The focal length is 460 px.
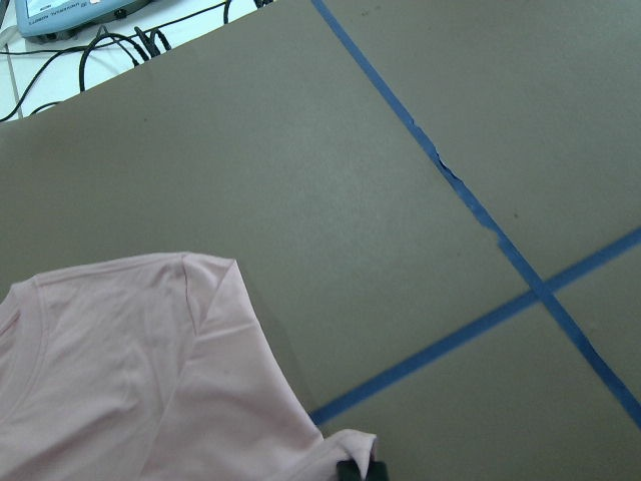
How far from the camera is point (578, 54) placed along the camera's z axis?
1.368ft

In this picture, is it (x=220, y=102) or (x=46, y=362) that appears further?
(x=220, y=102)

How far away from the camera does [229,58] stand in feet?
1.580

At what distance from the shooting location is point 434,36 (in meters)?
0.453

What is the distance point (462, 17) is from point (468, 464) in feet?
1.317

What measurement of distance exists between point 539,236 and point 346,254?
0.145m

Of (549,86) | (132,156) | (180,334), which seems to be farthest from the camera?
(132,156)

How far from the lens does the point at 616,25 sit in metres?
0.426

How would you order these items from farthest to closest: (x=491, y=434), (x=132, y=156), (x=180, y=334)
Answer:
(x=132, y=156) > (x=180, y=334) > (x=491, y=434)

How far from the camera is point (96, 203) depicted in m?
0.420

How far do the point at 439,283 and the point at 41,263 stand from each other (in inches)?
13.17

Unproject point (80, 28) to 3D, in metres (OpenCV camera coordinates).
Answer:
(-0.363, -0.317, 0.696)

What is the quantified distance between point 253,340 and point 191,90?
0.900 feet

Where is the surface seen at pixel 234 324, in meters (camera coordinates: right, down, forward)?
(-0.064, 0.063, 0.342)

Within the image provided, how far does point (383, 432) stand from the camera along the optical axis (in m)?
0.302

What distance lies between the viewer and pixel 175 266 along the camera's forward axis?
37.9cm

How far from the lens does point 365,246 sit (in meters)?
0.363

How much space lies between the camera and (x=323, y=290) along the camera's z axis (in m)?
0.352

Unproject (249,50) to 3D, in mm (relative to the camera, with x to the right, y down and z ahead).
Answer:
(-75, -196, 483)

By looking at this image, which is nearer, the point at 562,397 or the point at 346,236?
the point at 562,397

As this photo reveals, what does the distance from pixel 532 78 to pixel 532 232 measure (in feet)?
0.509

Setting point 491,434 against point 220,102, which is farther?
point 220,102

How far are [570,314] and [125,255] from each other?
1.137 ft
